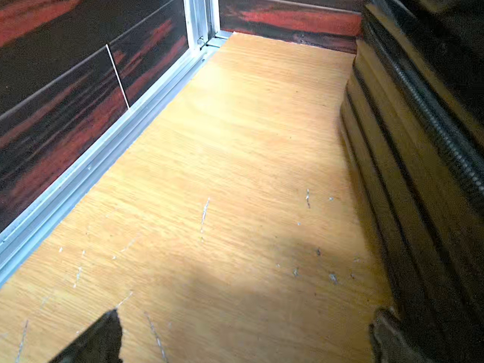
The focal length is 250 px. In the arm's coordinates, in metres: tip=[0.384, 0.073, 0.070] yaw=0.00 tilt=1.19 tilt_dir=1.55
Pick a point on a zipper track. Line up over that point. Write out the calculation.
Zipper track: at (480, 185)
Going straight down, the gripper lands at: (230, 348)
Offset right in the picture ≈ 0.080 m
Offset up in the picture ≈ 0.027 m
Picture right, in the arm's axes = (cos(yaw), sin(yaw)) = (cos(0.00), sin(0.00)) = (1.000, 0.000)
Picture up, in the arm's axes = (-sin(yaw), cos(yaw)) = (0.000, 1.000)
Move = offset right × picture right + offset up × picture up = 0.080 × (1.000, 0.000) + 0.027 × (0.000, 1.000) = (0.080, 0.027) m
Target = tip + move = (0.384, 0.073) + (0.080, 0.027) = (0.464, 0.100) m
Length of the move = √(0.080² + 0.027²) = 0.084 m
Lined up before moving (within 0.02 m)? 0.084 ≥ 0.02, so no
